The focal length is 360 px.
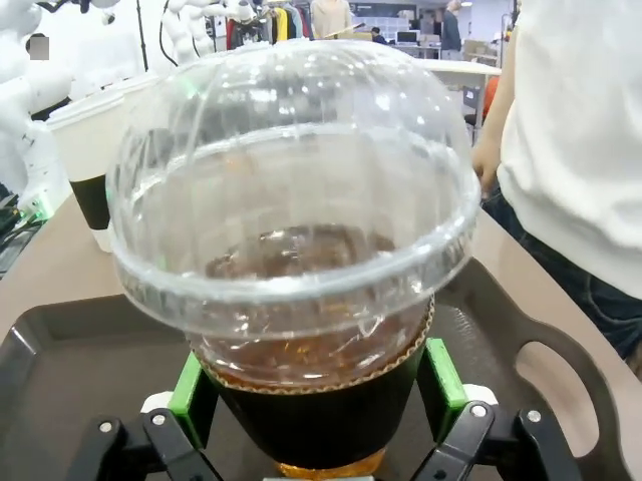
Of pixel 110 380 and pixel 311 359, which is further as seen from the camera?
pixel 110 380

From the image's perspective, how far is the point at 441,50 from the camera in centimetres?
573.0

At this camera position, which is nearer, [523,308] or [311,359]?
[311,359]

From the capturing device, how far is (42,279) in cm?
32.1

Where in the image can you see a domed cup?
(302, 252)

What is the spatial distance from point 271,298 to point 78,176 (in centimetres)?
34.3

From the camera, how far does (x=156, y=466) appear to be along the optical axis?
8.4 centimetres

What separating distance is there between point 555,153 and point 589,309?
0.671 feet

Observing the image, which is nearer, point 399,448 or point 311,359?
point 311,359

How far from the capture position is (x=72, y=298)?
0.963ft

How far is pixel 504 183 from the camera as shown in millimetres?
451

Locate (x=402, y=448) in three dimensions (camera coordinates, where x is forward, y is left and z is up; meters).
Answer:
(0.170, -0.043, -0.106)

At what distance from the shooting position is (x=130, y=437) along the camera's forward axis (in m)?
0.083

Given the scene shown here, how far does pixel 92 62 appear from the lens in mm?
1877

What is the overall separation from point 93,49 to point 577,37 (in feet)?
8.800

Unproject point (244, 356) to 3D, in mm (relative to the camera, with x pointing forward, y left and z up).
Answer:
(77, 17, -24)

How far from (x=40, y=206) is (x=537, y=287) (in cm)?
100.0

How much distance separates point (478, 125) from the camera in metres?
2.300

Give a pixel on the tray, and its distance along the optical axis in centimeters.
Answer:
(60,351), 23.1 centimeters
